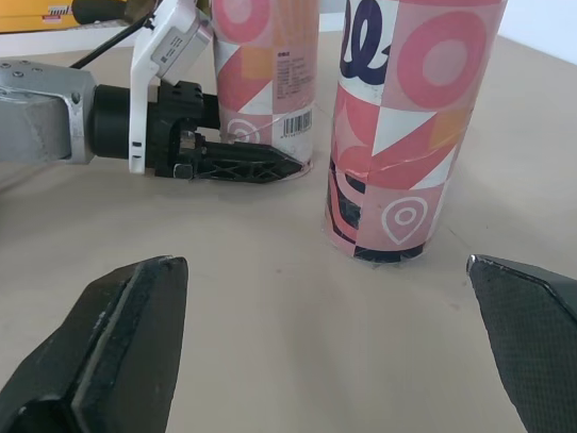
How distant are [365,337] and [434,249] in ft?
0.288

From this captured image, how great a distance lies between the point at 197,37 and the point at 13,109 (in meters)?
0.113

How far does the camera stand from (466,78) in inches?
7.03

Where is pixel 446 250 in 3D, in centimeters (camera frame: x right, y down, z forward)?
(9.8, 2.1, 25.9)

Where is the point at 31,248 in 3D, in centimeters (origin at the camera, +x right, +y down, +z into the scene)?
(-14.8, 1.8, 23.8)

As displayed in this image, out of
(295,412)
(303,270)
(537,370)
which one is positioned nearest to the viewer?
(537,370)

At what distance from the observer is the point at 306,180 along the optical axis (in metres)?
0.315

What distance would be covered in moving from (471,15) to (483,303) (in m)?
0.119

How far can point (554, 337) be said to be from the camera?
0.071 meters

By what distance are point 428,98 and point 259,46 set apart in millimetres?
118

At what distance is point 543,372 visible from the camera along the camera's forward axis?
73mm

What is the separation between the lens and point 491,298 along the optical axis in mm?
94

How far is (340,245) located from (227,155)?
0.103 metres

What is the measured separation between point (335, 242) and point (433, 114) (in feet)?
0.299

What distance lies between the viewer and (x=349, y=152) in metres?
0.208

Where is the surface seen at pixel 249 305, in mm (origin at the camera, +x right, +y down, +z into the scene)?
(-20, 46, 213)

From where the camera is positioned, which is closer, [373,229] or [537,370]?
[537,370]

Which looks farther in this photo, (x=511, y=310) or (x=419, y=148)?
(x=419, y=148)

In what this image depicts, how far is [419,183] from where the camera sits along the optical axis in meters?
0.207

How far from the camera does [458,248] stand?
26.0 centimetres

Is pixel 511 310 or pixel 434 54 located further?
pixel 434 54

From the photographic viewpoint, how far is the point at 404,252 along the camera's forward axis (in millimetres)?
233

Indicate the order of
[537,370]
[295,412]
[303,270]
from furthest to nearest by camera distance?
1. [303,270]
2. [295,412]
3. [537,370]
